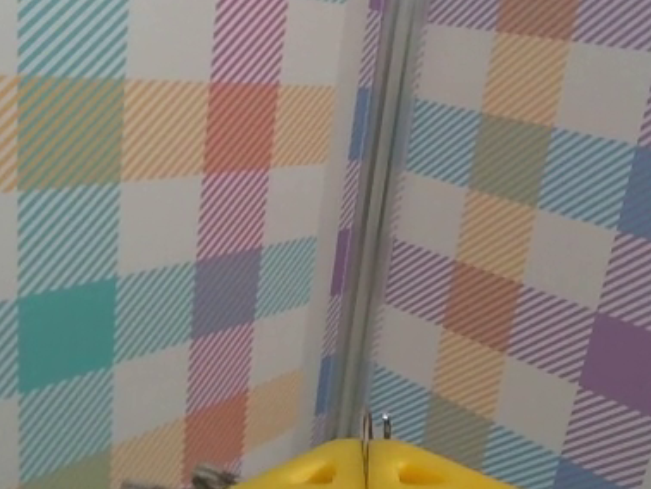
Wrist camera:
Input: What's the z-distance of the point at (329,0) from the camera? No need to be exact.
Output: About 71 cm from the camera.
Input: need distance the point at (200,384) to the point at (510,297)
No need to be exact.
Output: Around 36 cm, point to point.
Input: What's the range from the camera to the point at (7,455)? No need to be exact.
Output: Looks like 59 cm.
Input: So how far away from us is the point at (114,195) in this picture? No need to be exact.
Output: Roughly 59 cm from the viewpoint.
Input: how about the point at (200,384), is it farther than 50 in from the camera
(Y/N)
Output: N
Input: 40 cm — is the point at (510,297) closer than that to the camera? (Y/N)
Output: N
